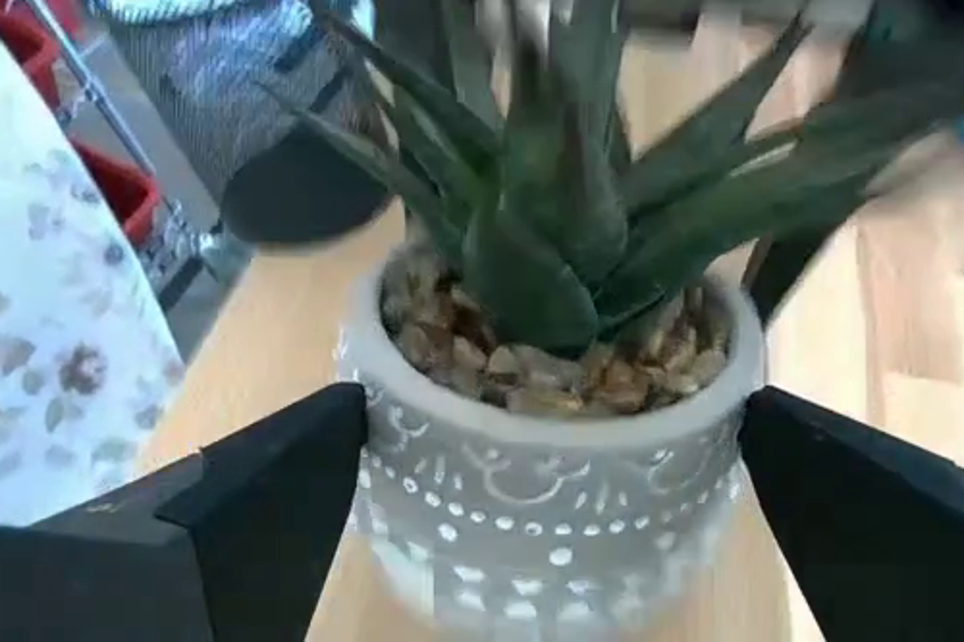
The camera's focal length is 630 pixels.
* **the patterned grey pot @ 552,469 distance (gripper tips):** 0.7 inches.
